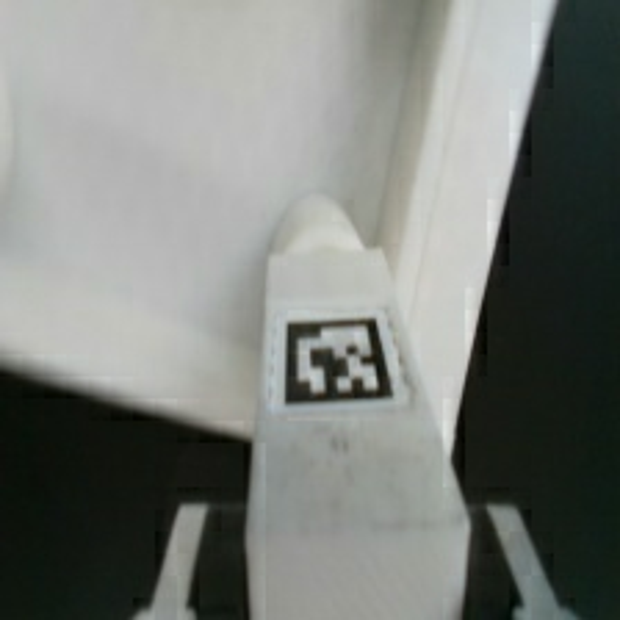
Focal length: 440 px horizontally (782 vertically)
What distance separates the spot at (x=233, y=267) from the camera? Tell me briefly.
Looks like 14.8 centimetres.
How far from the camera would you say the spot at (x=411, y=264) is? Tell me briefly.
12.8 centimetres from the camera.
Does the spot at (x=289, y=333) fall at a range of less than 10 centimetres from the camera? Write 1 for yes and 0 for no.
1
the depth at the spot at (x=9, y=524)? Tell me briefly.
Roughly 16.1 centimetres from the viewpoint.
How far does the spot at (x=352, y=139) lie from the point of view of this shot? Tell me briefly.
Approximately 14.5 centimetres.
